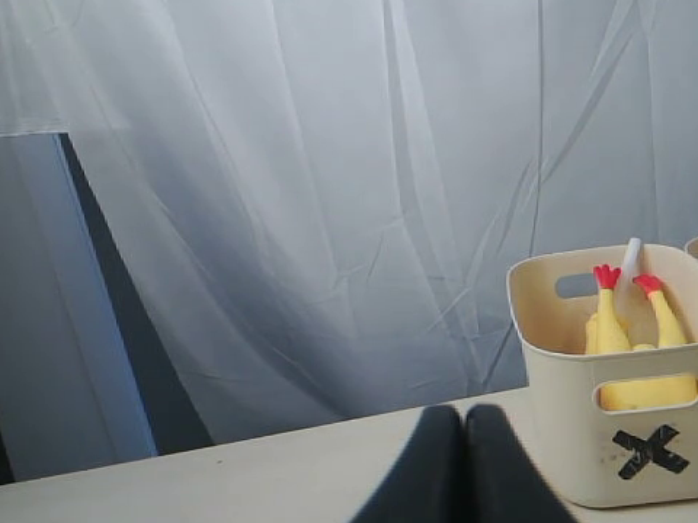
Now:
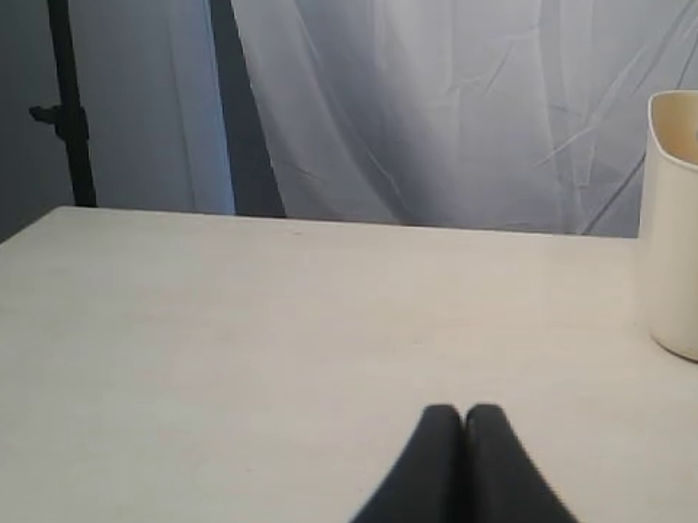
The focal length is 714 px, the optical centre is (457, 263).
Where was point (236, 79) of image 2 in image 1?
[132, 310]
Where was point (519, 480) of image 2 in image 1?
on the gripper
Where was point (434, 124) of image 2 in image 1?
[328, 313]
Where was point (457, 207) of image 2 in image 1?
[366, 380]
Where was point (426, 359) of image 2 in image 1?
out of view
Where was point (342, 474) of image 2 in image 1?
out of view
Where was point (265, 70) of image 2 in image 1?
[159, 297]
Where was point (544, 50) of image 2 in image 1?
[412, 233]
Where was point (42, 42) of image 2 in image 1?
out of view
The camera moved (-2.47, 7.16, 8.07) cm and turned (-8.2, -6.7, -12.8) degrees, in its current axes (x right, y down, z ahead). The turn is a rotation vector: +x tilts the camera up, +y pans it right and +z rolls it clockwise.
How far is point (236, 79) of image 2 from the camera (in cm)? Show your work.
Match in image 1: (132, 310)
Lens distortion: small
Corrected for the turn = (132, 310) rotated by (8.2, 6.7, 12.8) degrees = (235, 147)
Shift in y = 147 - 79 = 68 px
Pixels from centre = 147 - 263 = -116 px
Depth = (focal length * move down - pixels from centre * move ahead) / shift = (714 * 7.16 - (-116) * 8.07) / 68 = (5112.24 - (-936.12)) / 68 = 6048.36 / 68 = 88.9 cm
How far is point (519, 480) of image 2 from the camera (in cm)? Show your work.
Match in image 1: it moves with the camera, so can't triangulate
Depth by eye ≈ 9.0 cm
